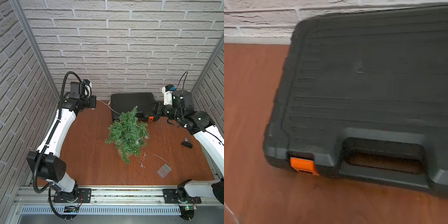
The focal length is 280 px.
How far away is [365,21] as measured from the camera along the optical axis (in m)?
0.495

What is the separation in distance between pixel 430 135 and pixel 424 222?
11.5 cm

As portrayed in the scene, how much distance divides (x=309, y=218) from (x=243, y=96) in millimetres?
271

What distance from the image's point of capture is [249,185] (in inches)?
19.03

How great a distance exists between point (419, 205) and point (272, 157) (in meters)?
0.214

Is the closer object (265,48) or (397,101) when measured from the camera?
(397,101)

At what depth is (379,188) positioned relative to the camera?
0.445 meters

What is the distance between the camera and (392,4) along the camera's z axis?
1.604ft

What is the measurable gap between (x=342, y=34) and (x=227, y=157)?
0.997 feet

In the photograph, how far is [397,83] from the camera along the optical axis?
431 mm

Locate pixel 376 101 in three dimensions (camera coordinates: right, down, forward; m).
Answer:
(0.053, -0.016, 0.425)

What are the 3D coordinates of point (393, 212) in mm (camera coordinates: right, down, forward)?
(74, 129, 430)

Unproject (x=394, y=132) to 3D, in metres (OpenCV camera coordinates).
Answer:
(0.071, 0.023, 0.397)

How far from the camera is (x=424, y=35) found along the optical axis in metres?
0.458

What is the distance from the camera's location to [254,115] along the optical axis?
54.7 cm

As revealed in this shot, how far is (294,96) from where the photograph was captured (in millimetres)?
456

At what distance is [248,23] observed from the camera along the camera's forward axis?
2.008 ft

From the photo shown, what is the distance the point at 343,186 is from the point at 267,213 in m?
0.131

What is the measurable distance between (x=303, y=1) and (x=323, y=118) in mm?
232
